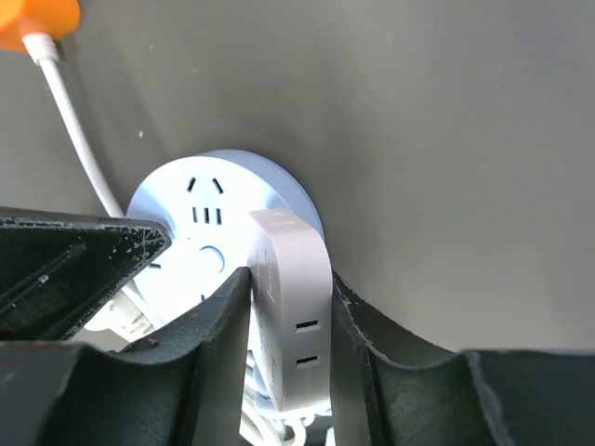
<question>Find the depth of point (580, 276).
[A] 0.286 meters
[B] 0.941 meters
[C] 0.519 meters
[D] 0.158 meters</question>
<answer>[D]</answer>
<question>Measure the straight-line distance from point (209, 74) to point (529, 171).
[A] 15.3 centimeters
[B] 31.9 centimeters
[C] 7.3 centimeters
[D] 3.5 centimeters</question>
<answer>[A]</answer>
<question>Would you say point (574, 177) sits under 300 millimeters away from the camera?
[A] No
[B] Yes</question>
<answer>[B]</answer>
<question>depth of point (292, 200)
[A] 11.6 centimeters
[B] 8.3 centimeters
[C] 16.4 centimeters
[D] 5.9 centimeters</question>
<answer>[C]</answer>
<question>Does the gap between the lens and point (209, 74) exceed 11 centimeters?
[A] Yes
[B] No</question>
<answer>[A]</answer>
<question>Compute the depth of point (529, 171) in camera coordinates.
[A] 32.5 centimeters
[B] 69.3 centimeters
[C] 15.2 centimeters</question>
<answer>[C]</answer>
